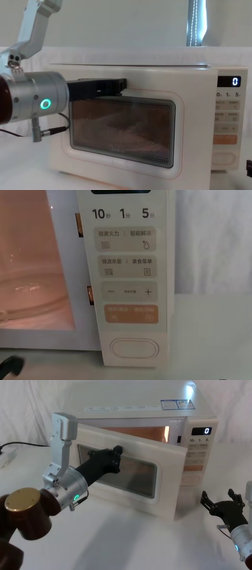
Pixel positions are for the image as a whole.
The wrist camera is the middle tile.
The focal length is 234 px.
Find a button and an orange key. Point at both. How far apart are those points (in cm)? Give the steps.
Button: at (134, 348), depth ≈ 27.4 cm
Orange key: at (132, 314), depth ≈ 25.3 cm
Difference across the image ≈ 4.1 cm
Depth difference = 27.4 − 25.3 = 2.1 cm
Distance = √(difference across the image² + depth difference²) = √(4.1² + 2.1²) = 4.6 cm
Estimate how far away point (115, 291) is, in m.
0.243
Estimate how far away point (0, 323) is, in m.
0.313
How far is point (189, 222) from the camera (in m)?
0.520
